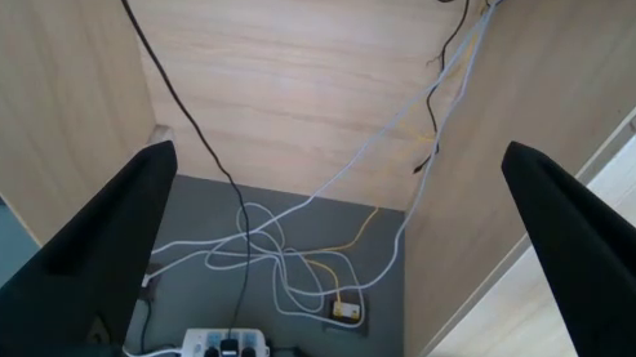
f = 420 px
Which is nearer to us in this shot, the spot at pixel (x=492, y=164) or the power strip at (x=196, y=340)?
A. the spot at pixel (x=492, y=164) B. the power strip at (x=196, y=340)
A. the spot at pixel (x=492, y=164)

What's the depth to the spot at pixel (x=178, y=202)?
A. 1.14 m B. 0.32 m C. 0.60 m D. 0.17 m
A. 1.14 m

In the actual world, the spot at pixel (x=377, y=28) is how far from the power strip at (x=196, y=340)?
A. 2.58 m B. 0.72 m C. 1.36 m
B. 0.72 m

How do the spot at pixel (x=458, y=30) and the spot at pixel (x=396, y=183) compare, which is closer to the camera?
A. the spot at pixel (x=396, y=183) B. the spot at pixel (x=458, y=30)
B. the spot at pixel (x=458, y=30)

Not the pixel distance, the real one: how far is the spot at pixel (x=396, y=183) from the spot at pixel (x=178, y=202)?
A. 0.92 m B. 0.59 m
B. 0.59 m

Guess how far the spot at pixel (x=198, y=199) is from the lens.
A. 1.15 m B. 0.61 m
A. 1.15 m

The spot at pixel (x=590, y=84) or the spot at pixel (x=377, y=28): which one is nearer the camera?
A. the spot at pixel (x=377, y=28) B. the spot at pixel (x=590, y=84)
B. the spot at pixel (x=590, y=84)

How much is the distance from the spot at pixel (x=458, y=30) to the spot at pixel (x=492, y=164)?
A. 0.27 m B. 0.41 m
A. 0.27 m

